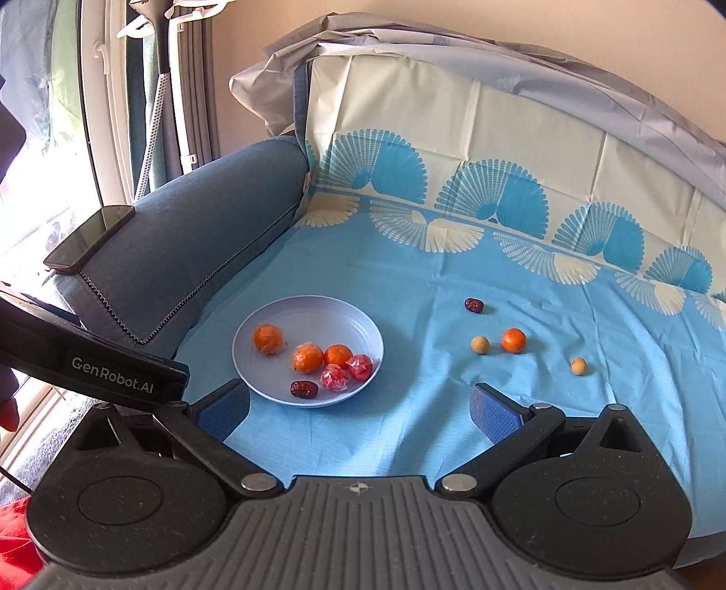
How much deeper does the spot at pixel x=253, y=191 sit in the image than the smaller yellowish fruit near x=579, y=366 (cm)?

Roughly 17.2 centimetres

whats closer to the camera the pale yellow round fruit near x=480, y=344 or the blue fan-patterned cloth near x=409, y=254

The pale yellow round fruit

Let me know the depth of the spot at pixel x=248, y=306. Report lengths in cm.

Roughly 49.9 centimetres

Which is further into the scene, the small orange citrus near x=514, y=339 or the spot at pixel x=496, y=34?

The spot at pixel x=496, y=34

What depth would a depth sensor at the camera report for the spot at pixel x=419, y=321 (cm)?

Roughly 51.8 centimetres

